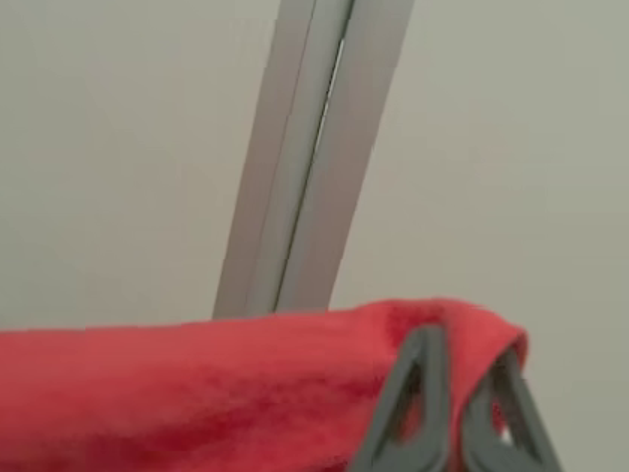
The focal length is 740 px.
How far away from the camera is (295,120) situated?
462mm

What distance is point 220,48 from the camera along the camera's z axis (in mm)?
460

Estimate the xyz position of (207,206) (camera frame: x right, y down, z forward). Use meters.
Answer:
(-0.063, -0.018, 0.481)

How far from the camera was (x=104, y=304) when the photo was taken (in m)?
0.51

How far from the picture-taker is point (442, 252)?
1.500 feet

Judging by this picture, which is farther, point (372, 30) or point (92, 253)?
point (92, 253)

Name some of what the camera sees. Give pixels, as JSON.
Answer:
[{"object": "garment", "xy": [35, 426]}]

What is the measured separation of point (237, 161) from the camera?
47.2 cm

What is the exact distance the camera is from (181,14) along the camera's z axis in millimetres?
460

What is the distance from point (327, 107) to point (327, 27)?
4.5 cm

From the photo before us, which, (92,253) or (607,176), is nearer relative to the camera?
(607,176)

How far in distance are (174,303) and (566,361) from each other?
255 millimetres

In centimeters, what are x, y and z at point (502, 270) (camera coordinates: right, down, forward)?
(11.7, 2.0, 45.0)

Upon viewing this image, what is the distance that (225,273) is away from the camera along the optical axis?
0.49 meters

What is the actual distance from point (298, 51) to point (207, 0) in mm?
57

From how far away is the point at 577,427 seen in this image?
456mm

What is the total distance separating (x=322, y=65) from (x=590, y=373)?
25.3 cm
